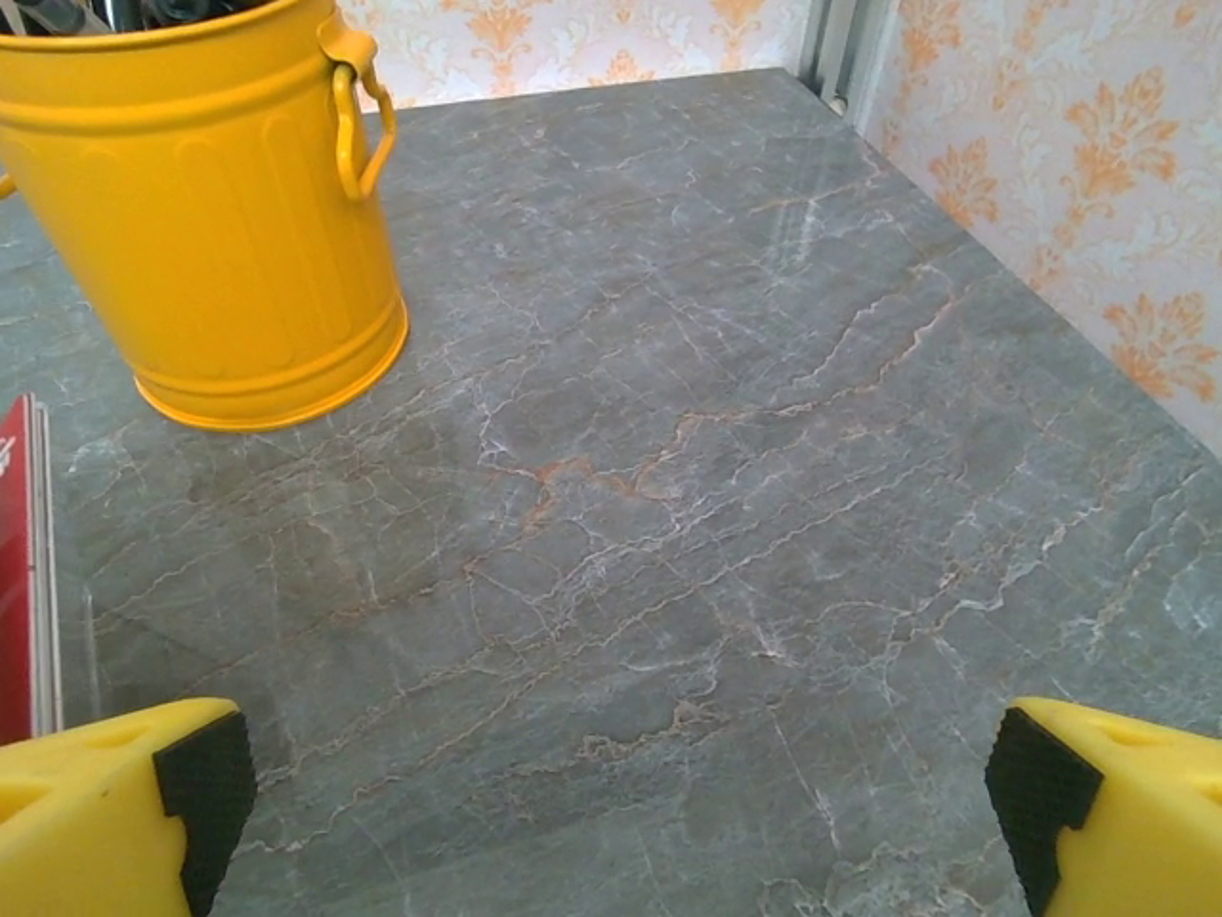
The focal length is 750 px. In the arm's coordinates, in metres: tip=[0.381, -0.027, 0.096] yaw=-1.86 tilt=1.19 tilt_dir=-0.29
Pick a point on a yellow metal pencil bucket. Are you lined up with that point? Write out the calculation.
Yellow metal pencil bucket: at (212, 213)
Where the gripper would land if it went straight down: (620, 887)
Error right in the picture ≈ -0.100 m
Error up in the picture ≈ 0.131 m
Picture right, in the arm's axes = (cos(yaw), sin(yaw)) = (cos(-1.86), sin(-1.86)) = (-0.285, -0.958)
Picture up, in the arm's axes = (-sin(yaw), cos(yaw)) = (0.958, -0.285)
Move = error right × picture right + error up × picture up = -0.100 × (-0.285, -0.958) + 0.131 × (0.958, -0.285) = (0.154, 0.058) m
Goal = tip + move = (0.381, -0.027) + (0.154, 0.058) = (0.535, 0.031) m
Distance to move = √(0.154² + 0.058²) = 0.165 m
Lined up (within 0.02 m)? 0.165 ≥ 0.02, so no
